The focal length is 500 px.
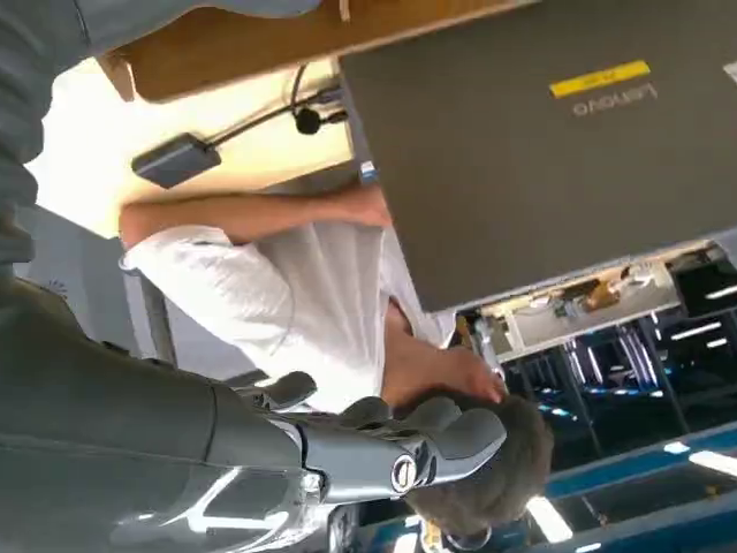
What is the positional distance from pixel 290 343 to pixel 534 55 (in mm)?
407

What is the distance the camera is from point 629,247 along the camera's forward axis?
0.976 feet

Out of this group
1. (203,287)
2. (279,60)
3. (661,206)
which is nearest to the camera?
(279,60)

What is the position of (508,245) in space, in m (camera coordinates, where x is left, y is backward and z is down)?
(-0.087, -0.310, -0.019)

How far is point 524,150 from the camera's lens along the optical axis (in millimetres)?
339

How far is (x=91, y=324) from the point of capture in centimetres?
135.1

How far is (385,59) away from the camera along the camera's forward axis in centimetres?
39.8

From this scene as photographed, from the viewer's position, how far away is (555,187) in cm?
32.3

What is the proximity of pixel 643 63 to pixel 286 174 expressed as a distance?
0.385 meters

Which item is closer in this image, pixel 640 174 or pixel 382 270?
pixel 640 174

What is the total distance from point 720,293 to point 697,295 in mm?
103

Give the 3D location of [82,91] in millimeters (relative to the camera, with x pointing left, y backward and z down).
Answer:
(212, -369, -137)

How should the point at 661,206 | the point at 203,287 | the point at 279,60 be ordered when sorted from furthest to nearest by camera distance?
the point at 203,287
the point at 661,206
the point at 279,60

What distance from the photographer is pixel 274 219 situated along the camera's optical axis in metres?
0.625

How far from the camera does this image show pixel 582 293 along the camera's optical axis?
8.344 ft

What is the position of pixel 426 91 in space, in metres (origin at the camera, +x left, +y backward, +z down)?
(-0.044, -0.376, -0.140)

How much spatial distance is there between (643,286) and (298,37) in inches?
103.43

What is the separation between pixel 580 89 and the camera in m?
0.355

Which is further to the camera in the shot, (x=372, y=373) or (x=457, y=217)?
(x=372, y=373)

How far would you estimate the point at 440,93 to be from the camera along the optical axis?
14.70 inches

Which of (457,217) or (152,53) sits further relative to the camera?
(457,217)

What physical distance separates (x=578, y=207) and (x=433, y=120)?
0.121m

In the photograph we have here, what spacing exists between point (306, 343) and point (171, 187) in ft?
0.784
